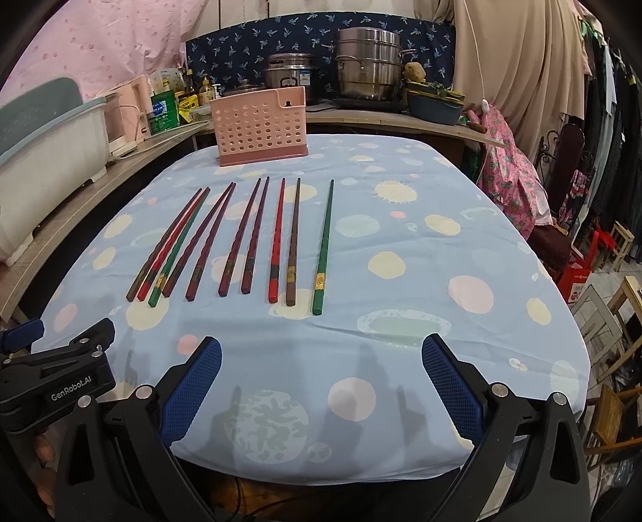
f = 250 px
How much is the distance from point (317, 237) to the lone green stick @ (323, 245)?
Roughly 1.6 centimeters
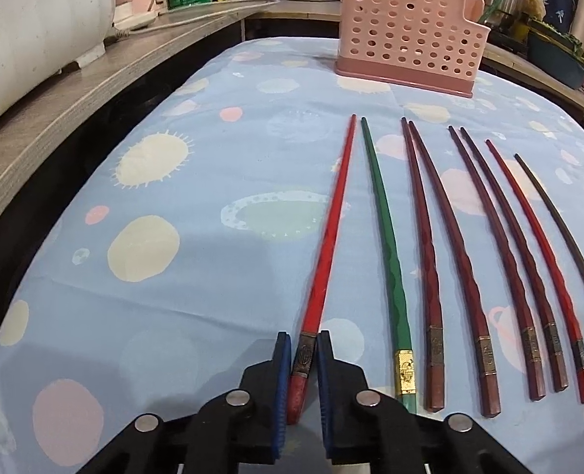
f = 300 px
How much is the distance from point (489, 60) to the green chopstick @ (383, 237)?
Roughly 66.9 centimeters
